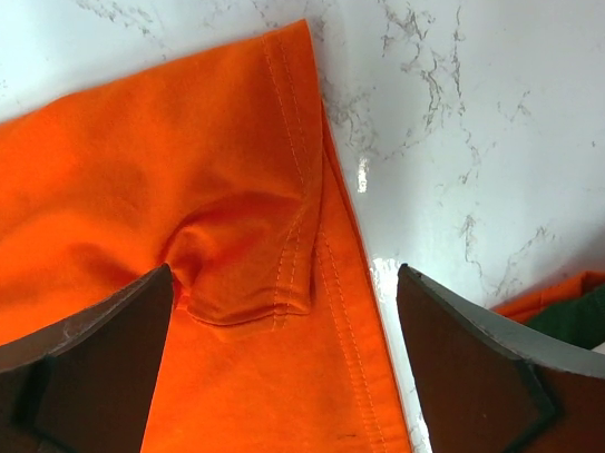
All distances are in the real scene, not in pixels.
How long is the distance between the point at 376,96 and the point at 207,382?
0.156 meters

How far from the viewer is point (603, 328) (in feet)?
0.566

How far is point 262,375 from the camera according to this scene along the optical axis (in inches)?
8.43

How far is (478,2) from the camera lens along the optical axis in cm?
16.6

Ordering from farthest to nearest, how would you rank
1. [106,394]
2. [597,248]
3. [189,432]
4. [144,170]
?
1. [189,432]
2. [597,248]
3. [144,170]
4. [106,394]

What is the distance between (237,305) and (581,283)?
14.4 cm

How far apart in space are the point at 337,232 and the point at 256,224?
37mm

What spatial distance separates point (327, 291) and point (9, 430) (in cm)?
14.7

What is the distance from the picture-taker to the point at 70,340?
0.086 meters

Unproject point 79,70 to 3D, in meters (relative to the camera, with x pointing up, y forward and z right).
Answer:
(0.065, 0.177, -0.093)

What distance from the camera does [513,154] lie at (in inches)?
7.16

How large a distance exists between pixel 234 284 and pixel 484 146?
0.387 ft

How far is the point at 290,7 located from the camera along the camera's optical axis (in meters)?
0.168

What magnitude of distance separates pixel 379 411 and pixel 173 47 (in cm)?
19.3

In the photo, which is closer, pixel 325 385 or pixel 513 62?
pixel 513 62

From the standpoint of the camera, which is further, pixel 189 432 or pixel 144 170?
pixel 189 432

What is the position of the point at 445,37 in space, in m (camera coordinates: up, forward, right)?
(0.074, 0.170, 0.056)

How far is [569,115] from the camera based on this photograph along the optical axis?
177 mm

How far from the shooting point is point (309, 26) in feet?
0.558

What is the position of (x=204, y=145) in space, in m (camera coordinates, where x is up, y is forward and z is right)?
(0.031, 0.163, -0.037)

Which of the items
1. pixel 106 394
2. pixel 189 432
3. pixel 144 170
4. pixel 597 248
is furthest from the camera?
pixel 189 432

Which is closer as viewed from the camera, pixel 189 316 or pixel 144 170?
pixel 144 170

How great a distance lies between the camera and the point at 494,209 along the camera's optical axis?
189 millimetres
